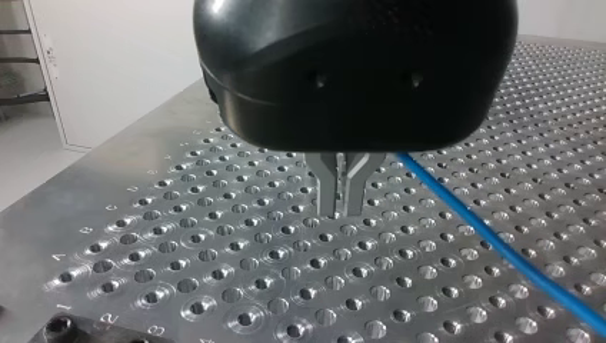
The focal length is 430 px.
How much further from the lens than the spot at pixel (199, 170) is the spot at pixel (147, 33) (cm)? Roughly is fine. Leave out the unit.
104
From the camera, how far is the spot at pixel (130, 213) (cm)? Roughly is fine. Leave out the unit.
23
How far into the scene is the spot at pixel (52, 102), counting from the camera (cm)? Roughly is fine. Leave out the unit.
154
